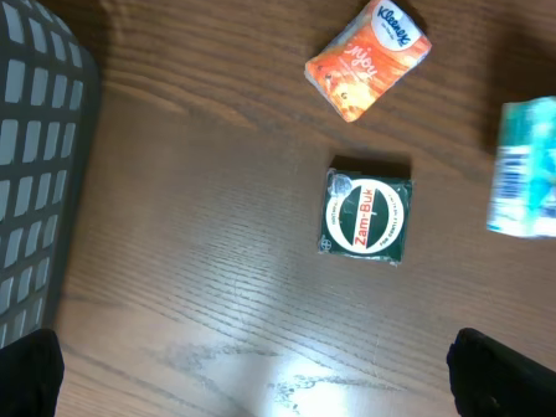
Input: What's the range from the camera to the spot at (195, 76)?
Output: Approximately 0.324 m.
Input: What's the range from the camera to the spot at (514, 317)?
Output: Approximately 0.323 m.
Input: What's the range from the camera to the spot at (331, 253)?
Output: Approximately 0.332 m.
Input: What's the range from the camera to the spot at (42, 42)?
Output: Approximately 0.236 m.
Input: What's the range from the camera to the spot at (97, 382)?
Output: Approximately 0.375 m.
